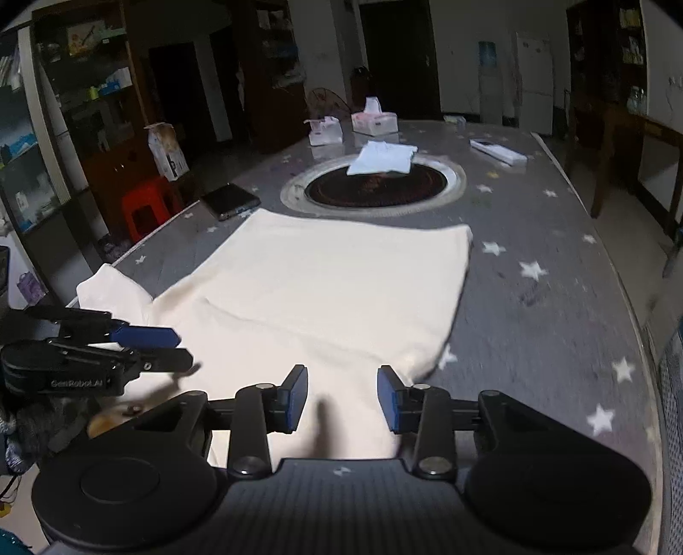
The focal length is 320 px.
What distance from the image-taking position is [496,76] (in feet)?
10.733

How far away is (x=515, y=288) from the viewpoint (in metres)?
0.259

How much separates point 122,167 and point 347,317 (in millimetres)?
2303

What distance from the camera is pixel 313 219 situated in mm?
397

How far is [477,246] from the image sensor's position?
31.7cm

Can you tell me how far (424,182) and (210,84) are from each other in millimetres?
5021

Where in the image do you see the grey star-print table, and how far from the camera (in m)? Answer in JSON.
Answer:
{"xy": [555, 299], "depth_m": 0.240}

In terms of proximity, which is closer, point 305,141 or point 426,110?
point 305,141

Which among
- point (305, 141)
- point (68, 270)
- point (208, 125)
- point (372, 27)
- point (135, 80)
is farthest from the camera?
point (208, 125)

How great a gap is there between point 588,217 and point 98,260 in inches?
85.96

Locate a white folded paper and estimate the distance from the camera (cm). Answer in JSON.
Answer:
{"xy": [384, 158], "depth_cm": 59.0}

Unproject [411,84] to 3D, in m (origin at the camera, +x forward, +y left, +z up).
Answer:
(3.883, -1.047, 3.144)

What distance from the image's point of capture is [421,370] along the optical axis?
20.3 centimetres

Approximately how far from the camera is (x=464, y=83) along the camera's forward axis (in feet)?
11.829

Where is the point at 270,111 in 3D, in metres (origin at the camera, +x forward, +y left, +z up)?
(3.374, 0.873, 2.266)

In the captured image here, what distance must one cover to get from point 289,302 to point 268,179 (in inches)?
16.65

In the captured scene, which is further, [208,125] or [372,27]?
[208,125]

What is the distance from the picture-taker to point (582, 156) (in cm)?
261.6

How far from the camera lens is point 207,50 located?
11.311 feet

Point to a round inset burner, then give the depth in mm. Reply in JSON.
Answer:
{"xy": [376, 192], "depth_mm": 475}
